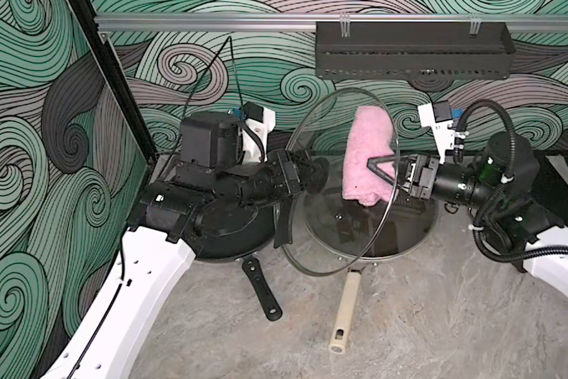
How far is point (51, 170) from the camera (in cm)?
87.1
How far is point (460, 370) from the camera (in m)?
0.865
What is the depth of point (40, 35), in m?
0.839
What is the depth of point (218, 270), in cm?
99.9
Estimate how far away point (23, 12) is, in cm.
79.0
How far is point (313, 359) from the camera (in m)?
0.877
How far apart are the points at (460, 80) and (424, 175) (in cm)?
58.2
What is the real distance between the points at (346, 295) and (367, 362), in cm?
14.4
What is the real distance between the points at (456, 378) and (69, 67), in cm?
98.6
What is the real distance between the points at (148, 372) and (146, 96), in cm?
66.2
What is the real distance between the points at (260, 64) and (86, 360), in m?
0.817
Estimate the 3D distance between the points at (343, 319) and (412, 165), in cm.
32.9
